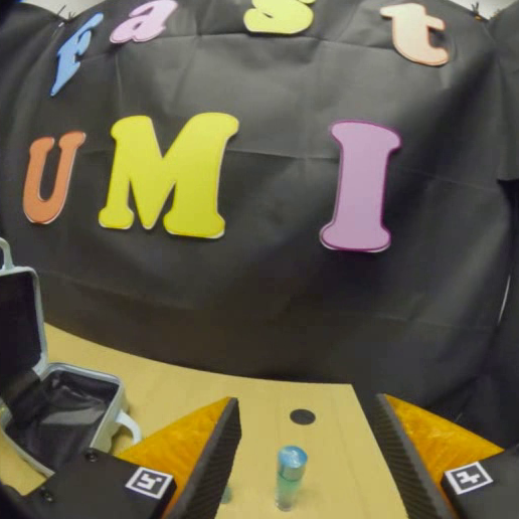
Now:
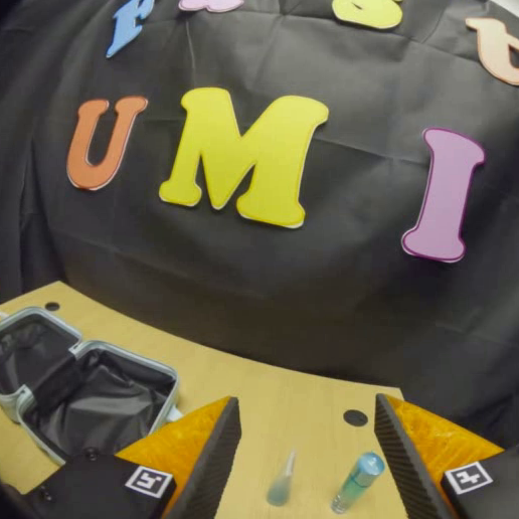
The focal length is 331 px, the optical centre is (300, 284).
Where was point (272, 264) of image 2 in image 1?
[203, 274]
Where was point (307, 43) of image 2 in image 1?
[220, 60]
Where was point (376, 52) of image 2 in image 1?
[286, 57]
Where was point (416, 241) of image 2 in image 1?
[335, 236]
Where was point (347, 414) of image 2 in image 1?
[294, 414]
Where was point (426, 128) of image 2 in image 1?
[334, 123]
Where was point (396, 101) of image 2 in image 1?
[305, 101]
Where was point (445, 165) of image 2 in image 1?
[355, 156]
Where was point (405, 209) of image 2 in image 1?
[320, 206]
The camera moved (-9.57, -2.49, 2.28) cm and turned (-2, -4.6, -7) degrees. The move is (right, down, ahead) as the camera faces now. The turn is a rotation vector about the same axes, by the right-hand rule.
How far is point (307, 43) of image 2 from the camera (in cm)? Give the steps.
Same point in image 1: (220, 60)
Lens distortion: too large to triangulate
Estimated depth ≈ 60.5 cm
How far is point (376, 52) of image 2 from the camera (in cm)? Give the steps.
Same point in image 1: (286, 57)
Lens distortion: too large to triangulate
Estimated depth ≈ 59.6 cm
